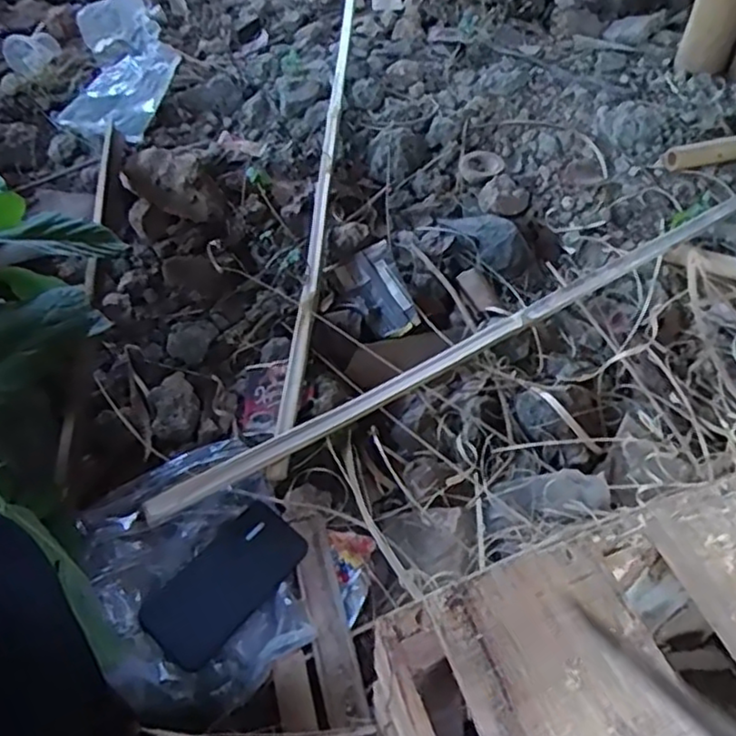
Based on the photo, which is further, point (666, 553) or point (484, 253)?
point (484, 253)

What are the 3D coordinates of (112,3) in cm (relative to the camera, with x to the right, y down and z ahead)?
(-47.3, -67.4, 117.8)

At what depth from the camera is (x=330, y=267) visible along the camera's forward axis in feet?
2.95

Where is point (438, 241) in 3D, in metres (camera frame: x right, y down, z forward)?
(0.100, -0.180, 0.929)

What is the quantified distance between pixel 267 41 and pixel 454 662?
45.41 inches

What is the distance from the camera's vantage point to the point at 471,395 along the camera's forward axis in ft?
2.63

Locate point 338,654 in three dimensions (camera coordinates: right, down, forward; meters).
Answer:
(-0.027, 0.266, 0.635)

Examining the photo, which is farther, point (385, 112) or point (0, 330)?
point (385, 112)

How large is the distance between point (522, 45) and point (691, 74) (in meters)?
0.30

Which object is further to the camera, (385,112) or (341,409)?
(385,112)

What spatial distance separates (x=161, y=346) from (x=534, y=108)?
718mm

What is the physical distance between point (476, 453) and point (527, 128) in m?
0.59

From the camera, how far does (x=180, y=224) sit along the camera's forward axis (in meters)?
0.95

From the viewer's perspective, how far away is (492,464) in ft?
2.45

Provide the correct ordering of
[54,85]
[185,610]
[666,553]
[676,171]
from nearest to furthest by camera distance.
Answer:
[666,553] < [185,610] < [676,171] < [54,85]

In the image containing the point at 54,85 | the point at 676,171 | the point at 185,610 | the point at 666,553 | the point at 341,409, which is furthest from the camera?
the point at 54,85

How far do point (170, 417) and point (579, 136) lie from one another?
765 millimetres

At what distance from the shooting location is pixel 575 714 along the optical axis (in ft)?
0.96

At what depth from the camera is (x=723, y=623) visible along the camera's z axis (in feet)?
1.04

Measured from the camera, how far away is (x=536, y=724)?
29.0cm

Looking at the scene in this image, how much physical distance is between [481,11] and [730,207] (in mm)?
631

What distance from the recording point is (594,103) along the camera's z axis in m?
1.08

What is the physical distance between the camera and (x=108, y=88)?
1.07m
